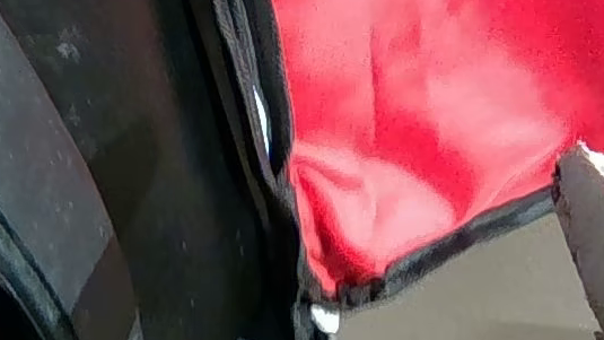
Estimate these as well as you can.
Between the surface at x=243, y=10 and the surface at x=467, y=279, the one lying at greater depth is the surface at x=467, y=279.
The surface at x=560, y=8 is at a depth of 23.0 cm.
Of the surface at x=530, y=88 and the surface at x=355, y=16, the camera is closer to the surface at x=355, y=16.
In camera coordinates, the surface at x=322, y=217 has a depth of 22.4 cm.
